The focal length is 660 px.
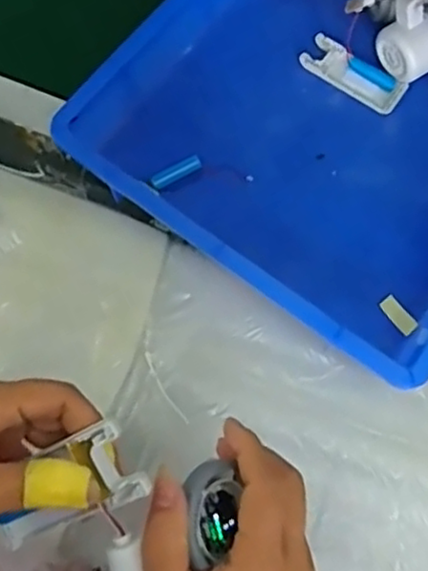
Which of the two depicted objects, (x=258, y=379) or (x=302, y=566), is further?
(x=258, y=379)

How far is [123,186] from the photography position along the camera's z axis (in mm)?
542

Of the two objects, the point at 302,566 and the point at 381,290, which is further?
the point at 381,290

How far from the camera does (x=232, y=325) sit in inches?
22.64

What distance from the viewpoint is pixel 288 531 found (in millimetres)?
342

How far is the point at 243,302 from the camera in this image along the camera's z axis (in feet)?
1.891

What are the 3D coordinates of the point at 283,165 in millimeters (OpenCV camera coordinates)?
(64, -113, 608)

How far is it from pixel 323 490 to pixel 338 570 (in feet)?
0.184

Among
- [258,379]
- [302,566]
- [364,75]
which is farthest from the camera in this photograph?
[364,75]

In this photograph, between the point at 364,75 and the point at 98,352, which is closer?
the point at 98,352

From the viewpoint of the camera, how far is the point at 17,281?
1.889ft

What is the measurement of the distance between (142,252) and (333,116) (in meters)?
0.225

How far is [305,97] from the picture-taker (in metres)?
0.627

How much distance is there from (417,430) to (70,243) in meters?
0.327

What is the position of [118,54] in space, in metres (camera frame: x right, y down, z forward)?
(-0.084, -0.203, 0.564)

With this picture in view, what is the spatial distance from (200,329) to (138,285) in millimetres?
66

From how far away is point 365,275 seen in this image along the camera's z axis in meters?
0.589

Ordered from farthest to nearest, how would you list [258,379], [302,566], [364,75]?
1. [364,75]
2. [258,379]
3. [302,566]

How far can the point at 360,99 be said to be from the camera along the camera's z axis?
24.61 inches

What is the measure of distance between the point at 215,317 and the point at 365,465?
6.63 inches

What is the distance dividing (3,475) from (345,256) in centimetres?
36.0

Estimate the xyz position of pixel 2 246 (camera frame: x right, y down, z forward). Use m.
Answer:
(-0.182, -0.036, 0.580)

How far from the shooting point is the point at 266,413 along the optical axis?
56.8cm
